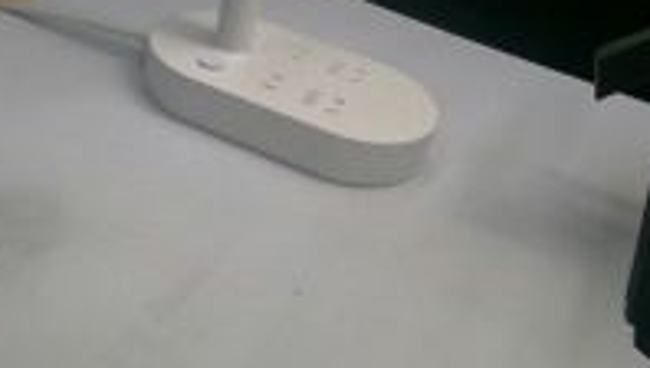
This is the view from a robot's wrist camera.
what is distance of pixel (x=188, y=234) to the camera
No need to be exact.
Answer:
331 mm
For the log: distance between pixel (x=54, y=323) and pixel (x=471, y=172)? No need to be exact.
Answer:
254 mm
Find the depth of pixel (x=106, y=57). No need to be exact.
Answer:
442 mm
